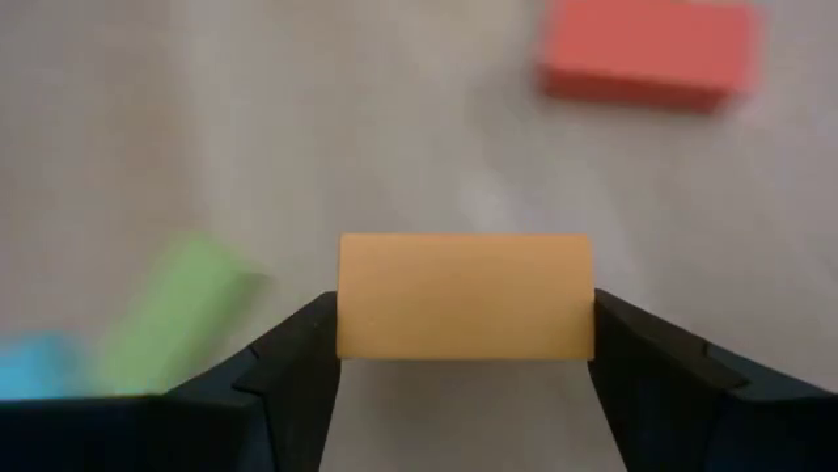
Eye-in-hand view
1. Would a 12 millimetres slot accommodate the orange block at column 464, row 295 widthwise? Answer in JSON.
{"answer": false}
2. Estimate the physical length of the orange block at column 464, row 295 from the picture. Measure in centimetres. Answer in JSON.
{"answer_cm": 5.8}
